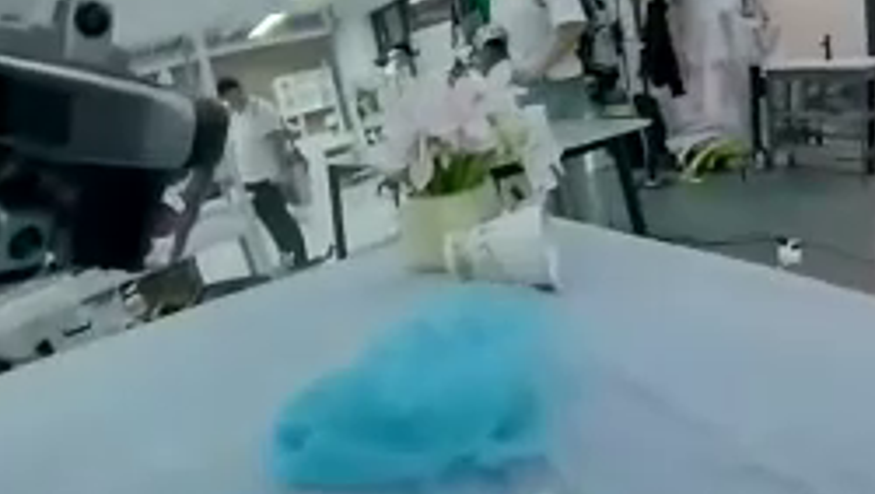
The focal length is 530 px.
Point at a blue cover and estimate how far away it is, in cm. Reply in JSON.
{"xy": [418, 390], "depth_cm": 25.5}
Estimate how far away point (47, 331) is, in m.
2.70
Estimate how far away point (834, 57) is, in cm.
285.3
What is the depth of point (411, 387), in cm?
25.7
